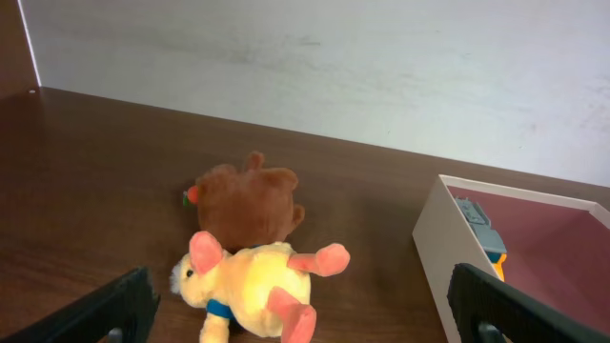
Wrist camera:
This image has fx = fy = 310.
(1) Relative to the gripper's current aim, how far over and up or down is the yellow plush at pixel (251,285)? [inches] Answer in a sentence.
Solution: Move 1.5 in to the left and 3.8 in down to align with the yellow plush at pixel (251,285).
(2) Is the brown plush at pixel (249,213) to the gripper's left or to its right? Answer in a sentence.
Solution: The answer is left.
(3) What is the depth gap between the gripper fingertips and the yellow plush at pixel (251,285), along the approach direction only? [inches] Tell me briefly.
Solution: Roughly 3.6 in.
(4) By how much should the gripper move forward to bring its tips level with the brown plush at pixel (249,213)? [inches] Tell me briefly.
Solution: About 6.7 in along the axis.
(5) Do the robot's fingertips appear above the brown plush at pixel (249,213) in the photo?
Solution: No.
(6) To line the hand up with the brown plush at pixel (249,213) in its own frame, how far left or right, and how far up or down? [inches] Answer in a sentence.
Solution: The alignment correction needed for the brown plush at pixel (249,213) in gripper coordinates is 2.1 in to the left and 3.5 in down.
